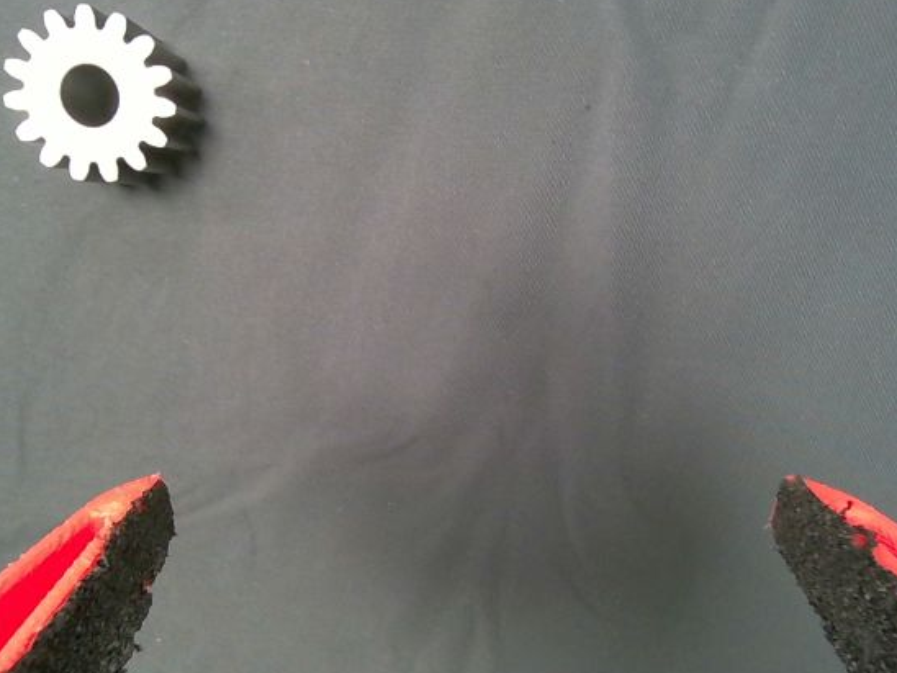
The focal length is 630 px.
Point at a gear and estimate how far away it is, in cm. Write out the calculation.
Location: (107, 97)
Opposite edges: (102, 15), (102, 177)
Apparent size = 177 - 15 = 162 px
Real size: about 4.0 cm
Depth = focal length * real size / apparent size = 630 * 4.0 / 162 = 15.6 cm
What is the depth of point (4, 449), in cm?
19.8
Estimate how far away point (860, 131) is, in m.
0.19
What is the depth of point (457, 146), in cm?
18.3
